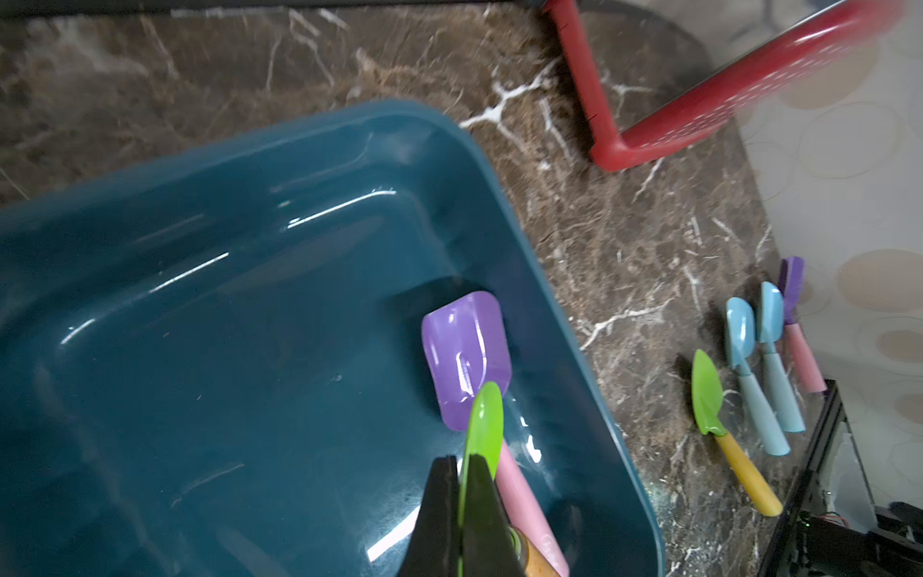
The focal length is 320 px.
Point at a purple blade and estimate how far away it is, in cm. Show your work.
Position in the image: (793, 265)
Edges: (785, 324), (793, 257)
Apparent size = sqrt((793 - 785)**2 + (324 - 257)**2) = 67 px
Physical size ~ 10.2 cm
Depth = focal length * physical size / apparent size = 320 * 10.2 / 67 = 48.7 cm
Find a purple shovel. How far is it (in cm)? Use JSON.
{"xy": [466, 349], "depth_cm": 23.1}
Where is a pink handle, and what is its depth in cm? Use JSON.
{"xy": [805, 365], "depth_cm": 51.2}
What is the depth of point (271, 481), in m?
0.180
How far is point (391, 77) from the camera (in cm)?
24.8
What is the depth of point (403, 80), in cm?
25.3
